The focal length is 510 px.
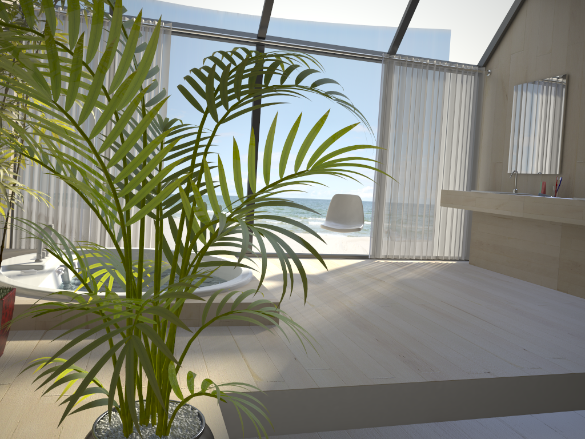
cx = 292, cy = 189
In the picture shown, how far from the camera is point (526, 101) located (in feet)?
15.9

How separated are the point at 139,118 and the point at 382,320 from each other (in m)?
2.82

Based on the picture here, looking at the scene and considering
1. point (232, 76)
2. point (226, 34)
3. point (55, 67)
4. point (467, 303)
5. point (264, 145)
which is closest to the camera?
point (55, 67)

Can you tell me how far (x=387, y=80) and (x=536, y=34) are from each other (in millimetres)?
1446

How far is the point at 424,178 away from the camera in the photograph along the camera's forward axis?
5278 millimetres

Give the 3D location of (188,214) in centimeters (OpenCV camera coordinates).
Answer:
(-23, 5, 110)

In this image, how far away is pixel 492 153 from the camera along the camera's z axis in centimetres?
531

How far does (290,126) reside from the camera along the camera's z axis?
15.3m

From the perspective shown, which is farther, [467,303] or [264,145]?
[264,145]

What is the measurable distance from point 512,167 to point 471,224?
794 mm

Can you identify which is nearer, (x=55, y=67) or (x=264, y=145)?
(x=55, y=67)

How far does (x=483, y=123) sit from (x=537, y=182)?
105cm

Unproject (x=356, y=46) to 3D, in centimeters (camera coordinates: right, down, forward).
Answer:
(194, -433, 1538)

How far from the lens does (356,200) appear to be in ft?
15.8

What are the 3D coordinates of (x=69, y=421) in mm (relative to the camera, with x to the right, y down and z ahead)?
(-696, 726, 1581)

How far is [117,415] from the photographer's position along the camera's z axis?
1.16m

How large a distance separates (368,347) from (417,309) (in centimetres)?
93

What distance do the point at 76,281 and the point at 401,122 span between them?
11.1 ft

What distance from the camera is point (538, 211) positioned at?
3.94 meters

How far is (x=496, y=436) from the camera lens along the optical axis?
201cm

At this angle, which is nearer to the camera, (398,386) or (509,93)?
(398,386)

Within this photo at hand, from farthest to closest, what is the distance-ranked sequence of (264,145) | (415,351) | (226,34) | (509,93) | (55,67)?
(264,145) → (509,93) → (226,34) → (415,351) → (55,67)

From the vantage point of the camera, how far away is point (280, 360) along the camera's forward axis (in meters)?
2.21
